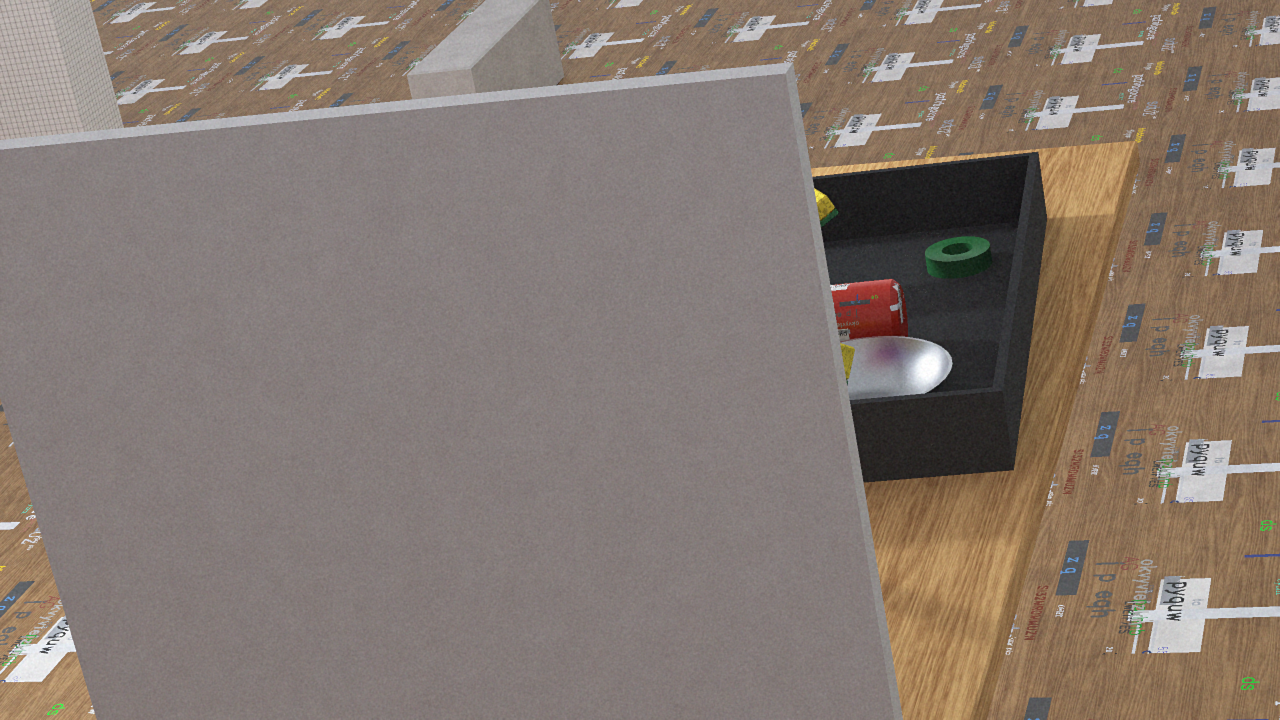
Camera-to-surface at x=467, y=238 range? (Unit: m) 1.57
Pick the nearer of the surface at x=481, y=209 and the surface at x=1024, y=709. surface at x=481, y=209
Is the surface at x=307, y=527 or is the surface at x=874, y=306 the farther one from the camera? surface at x=874, y=306
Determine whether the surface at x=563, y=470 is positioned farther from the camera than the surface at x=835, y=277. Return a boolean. False
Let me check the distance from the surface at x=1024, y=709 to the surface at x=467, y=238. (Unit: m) 1.76
